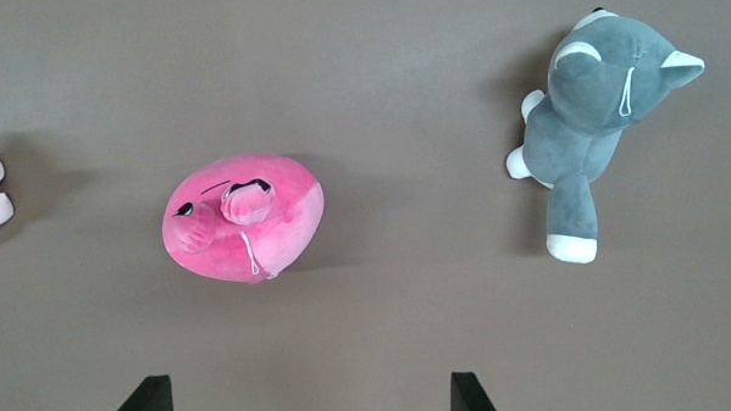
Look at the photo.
[request] What's the move from fingertips to the pink toy at (244, 216), per gripper axis, in cm? Round it.
[reply] left: 8; up: 2; forward: 29
